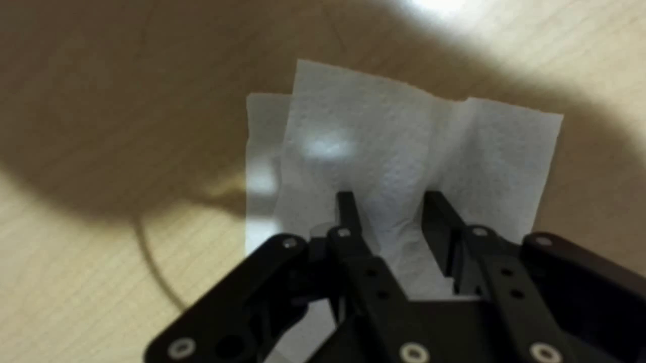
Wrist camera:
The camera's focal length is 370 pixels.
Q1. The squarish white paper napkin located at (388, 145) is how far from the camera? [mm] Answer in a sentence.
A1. The squarish white paper napkin located at (388, 145) has a depth from the camera of 165 mm.

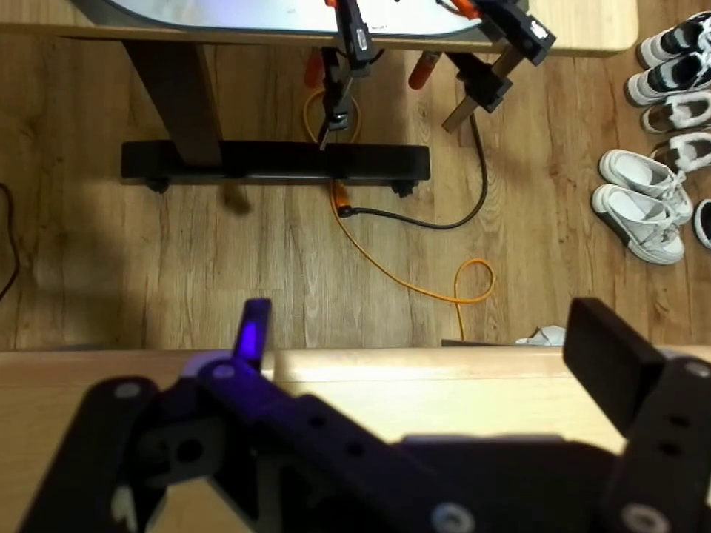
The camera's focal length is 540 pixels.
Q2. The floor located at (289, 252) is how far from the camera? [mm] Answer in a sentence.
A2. The floor located at (289, 252) has a depth from the camera of 1252 mm.

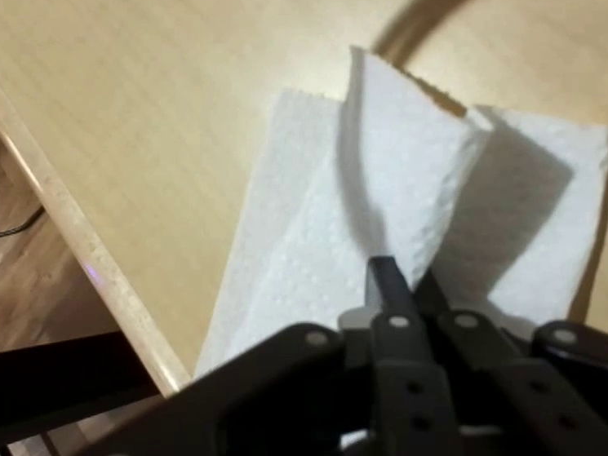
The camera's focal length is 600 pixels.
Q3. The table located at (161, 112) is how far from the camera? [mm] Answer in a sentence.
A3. The table located at (161, 112) has a depth from the camera of 223 mm.

